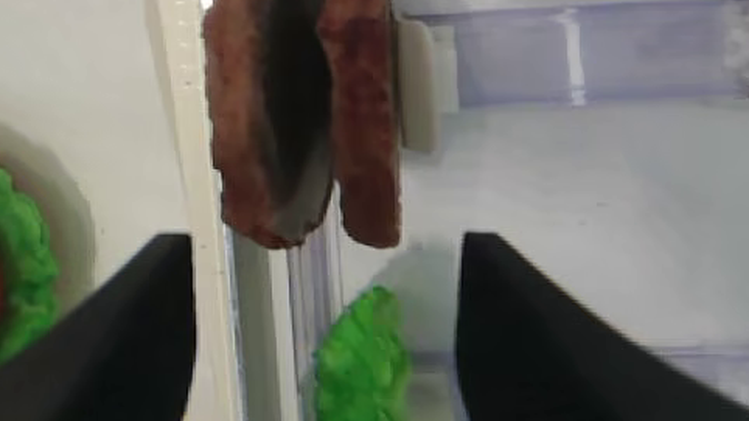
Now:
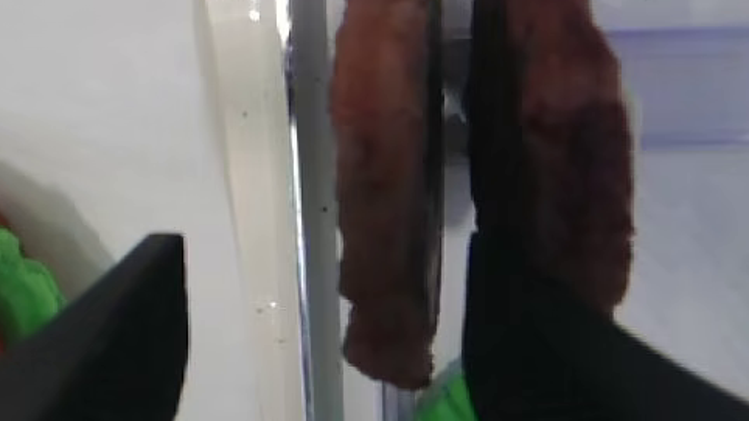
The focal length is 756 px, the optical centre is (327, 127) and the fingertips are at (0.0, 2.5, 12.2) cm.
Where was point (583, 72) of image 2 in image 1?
out of view
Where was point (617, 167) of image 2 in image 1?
[375, 58]
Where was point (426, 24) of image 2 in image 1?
out of view
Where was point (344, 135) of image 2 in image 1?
[209, 49]
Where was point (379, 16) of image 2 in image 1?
out of view
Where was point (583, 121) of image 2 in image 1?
[355, 31]
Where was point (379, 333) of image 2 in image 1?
[236, 193]
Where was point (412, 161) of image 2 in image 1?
[249, 62]
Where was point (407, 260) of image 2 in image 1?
[251, 136]
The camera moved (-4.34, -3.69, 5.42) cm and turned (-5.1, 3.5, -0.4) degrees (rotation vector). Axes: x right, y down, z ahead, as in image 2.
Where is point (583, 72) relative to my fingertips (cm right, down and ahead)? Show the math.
Match in image 1: out of view, so can't triangulate
Depth by eye: about 11.9 cm
Right of the camera = (x - centre x) * depth / focal length = (583 - 327) * 11.9 / 756 = 4.0 cm
Down from the camera = (y - centre y) * depth / focal length = (72 - 127) * 11.9 / 756 = -0.9 cm
Offset = (right, down, depth) - fingertips = (4.0, -0.9, 11.9) - (0.0, 2.5, 12.2) = (4.0, -3.4, -0.3) cm
Between the fingers? no
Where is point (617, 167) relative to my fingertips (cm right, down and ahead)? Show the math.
Match in image 1: (375, 58)
Lens distortion: small
Corrected for the turn = (375, 58) rotated by (5.1, -3.5, 0.4) degrees = (330, -10)
Shift in x = 330 - 617 = -287 px
Pixels from centre = 330 - 327 = 3 px
Depth = (focal length * move right - pixels from centre * move ahead) / shift = (756 * (-4.34) - 3 * 5.42) / (-287) = (-3281.04 - 16.26) / (-287) = -3297.3 / (-287) = 11.5 cm
Right of the camera = (x - centre x) * depth / focal length = (617 - 327) * 11.5 / 756 = 4.4 cm
Down from the camera = (y - centre y) * depth / focal length = (167 - 127) * 11.5 / 756 = 0.6 cm
Offset = (right, down, depth) - fingertips = (4.4, 0.6, 11.5) - (0.0, 2.5, 12.2) = (4.4, -1.9, -0.7) cm
Between the fingers? no
